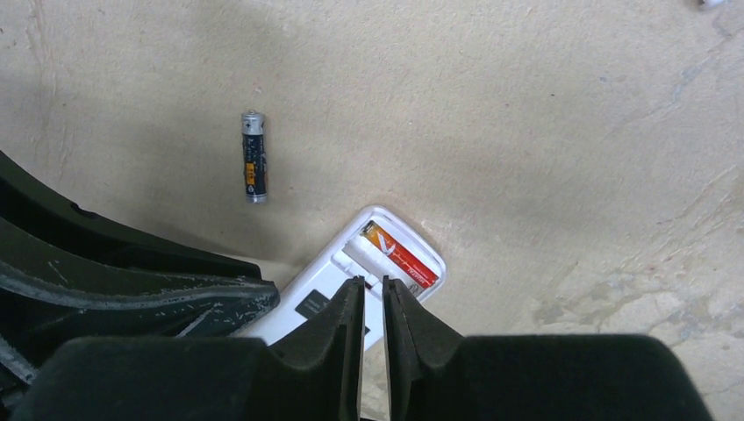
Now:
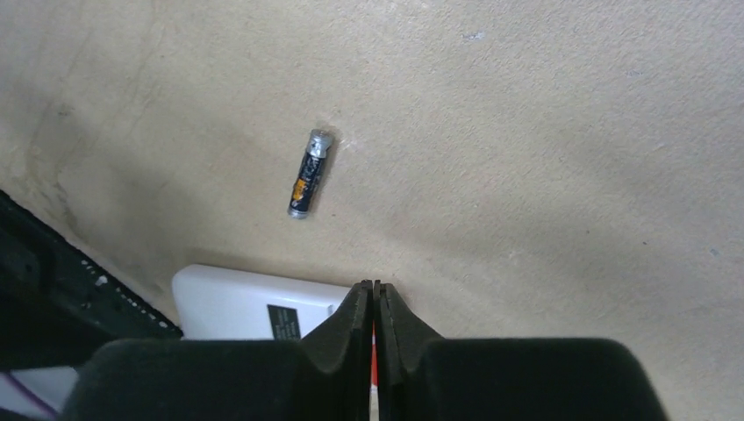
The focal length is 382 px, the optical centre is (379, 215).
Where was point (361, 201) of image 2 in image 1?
[311, 163]
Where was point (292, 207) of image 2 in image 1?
[250, 193]
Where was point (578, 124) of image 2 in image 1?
[462, 18]
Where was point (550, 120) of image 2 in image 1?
[439, 23]
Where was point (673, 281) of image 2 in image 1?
[585, 117]
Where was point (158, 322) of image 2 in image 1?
hidden
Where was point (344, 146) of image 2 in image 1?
[276, 118]
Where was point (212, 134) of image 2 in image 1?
[145, 161]
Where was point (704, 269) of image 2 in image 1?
[602, 96]
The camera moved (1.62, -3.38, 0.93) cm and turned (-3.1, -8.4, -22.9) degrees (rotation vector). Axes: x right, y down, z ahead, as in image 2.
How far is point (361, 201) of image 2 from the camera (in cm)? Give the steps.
Match in image 1: (311, 163)
Lens distortion: small
Without the rotation = (311, 163) rotated by (3.1, 8.4, 22.9) degrees = (395, 132)
Shift in y = 132 − 201 = -69 px
Pixels from centre = 132 − 215 = -83 px
Depth = (focal length × move down − pixels from centre × move ahead) / shift = (382 × (-3.38) − (-83) × 0.93) / (-69) = (-1291.16 − (-77.19)) / (-69) = -1213.97 / (-69) = 17.6 cm
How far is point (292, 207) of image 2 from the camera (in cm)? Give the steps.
Match in image 1: (250, 193)
Lens distortion: small
Without the rotation = (250, 193) rotated by (3.1, 8.4, 22.9) degrees = (330, 137)
Shift in y = 137 − 207 = -70 px
Pixels from centre = 137 − 215 = -78 px
Depth = (focal length × move down − pixels from centre × move ahead) / shift = (382 × (-3.38) − (-78) × 0.93) / (-70) = (-1291.16 − (-72.54)) / (-70) = -1218.62 / (-70) = 17.4 cm
